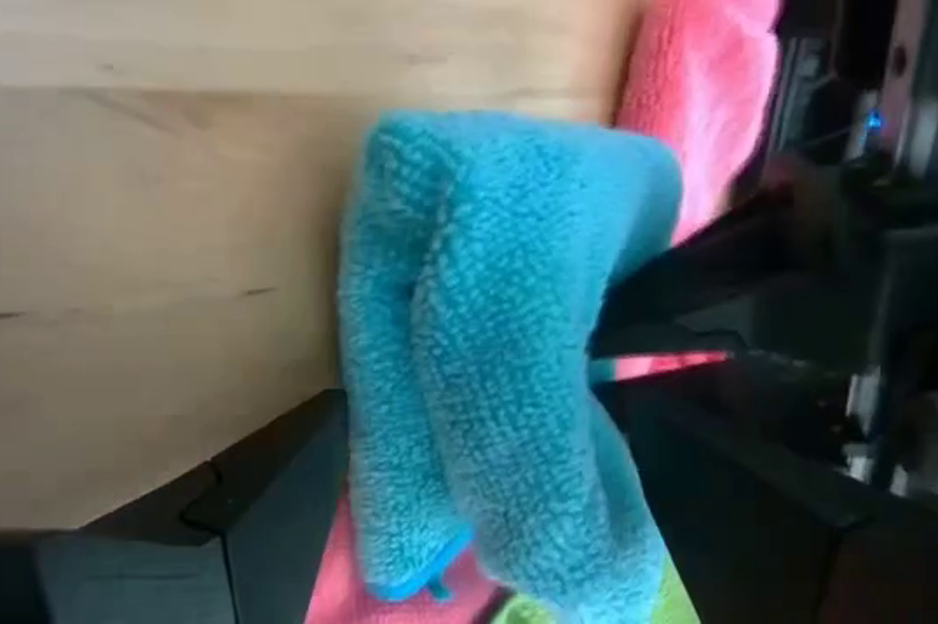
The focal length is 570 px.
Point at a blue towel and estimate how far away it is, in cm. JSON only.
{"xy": [511, 211], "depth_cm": 9.2}
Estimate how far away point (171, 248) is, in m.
0.077
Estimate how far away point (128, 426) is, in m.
0.078
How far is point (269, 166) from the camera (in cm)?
8.6
